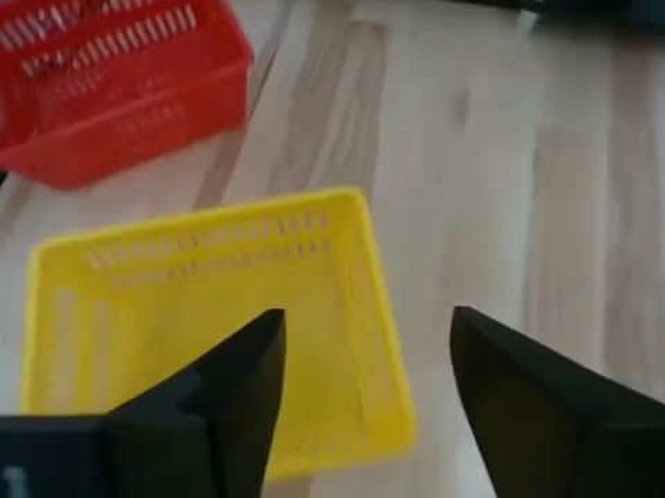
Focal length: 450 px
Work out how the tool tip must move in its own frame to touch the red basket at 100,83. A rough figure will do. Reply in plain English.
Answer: That's 160mm left, 56mm up and 226mm forward.
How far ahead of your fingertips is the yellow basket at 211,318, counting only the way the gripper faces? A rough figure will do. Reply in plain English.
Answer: Looks like 115mm.
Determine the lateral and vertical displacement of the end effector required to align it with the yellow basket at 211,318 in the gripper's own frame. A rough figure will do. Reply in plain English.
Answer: It's 69mm left and 62mm down in the gripper's frame.
